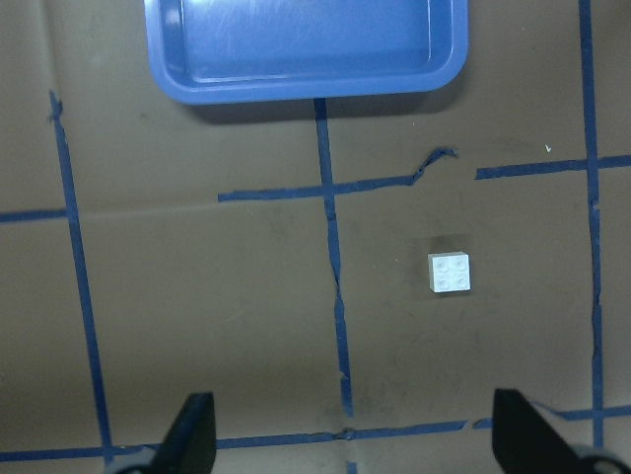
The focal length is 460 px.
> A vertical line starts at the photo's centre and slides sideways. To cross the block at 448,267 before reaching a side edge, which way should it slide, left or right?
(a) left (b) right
(b) right
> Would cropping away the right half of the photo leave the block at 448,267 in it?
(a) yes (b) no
(b) no
